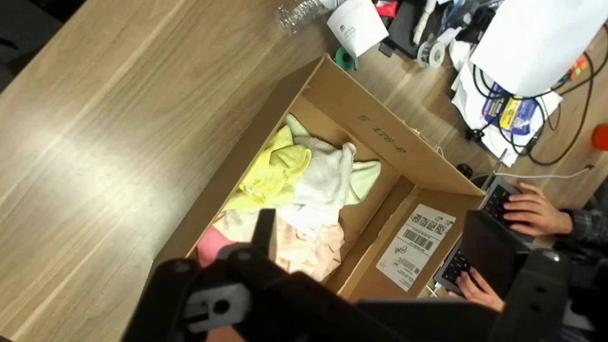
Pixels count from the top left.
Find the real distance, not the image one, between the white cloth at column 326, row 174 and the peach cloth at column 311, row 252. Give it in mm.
roughly 166 millimeters
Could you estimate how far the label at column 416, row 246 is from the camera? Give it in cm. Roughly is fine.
63 centimeters from the camera.
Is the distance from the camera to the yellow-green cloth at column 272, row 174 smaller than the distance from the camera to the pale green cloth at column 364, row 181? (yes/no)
Yes
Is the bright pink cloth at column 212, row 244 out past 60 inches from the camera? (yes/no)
No
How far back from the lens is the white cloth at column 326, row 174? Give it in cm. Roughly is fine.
Maybe 71 centimeters.
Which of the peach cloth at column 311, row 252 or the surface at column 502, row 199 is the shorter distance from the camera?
The peach cloth at column 311, row 252 is closer.
